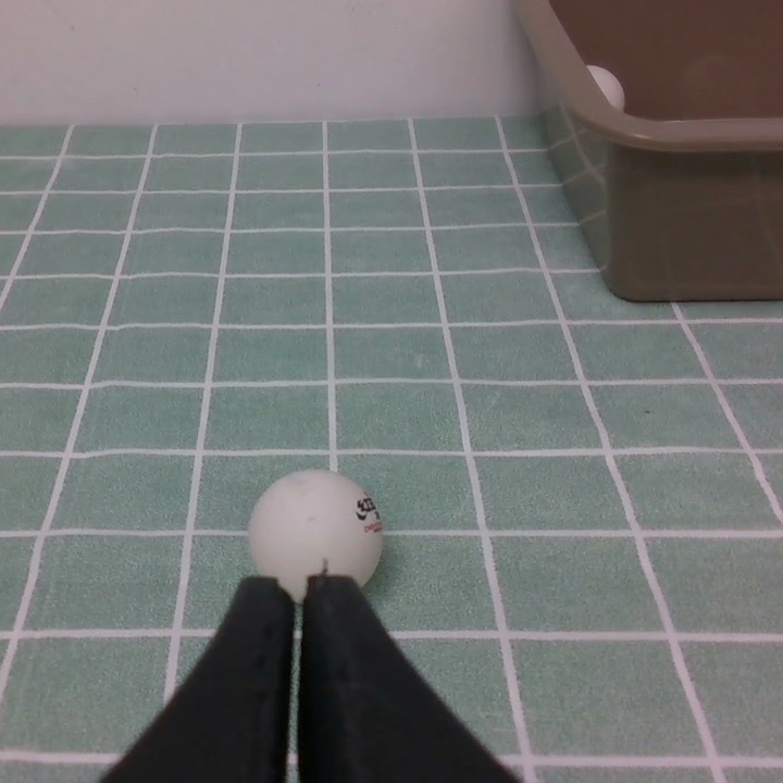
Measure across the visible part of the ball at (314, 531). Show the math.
Physical size ≈ 3.8 cm
Opposite edges: (250, 550), (379, 514)
Apparent size = √((379 - 250)² + (550 - 514)²) = 134 px
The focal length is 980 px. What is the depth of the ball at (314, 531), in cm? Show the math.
Depth = focal length × physical size / apparent size = 980 × 3.8 / 134 = 27.8 cm
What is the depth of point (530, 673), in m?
0.263
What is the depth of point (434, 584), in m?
0.288
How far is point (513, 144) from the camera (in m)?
0.508
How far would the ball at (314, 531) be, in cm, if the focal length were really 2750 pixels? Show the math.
Depth = focal length × physical size / apparent size = 2750 × 3.8 / 134 = 78.0 cm
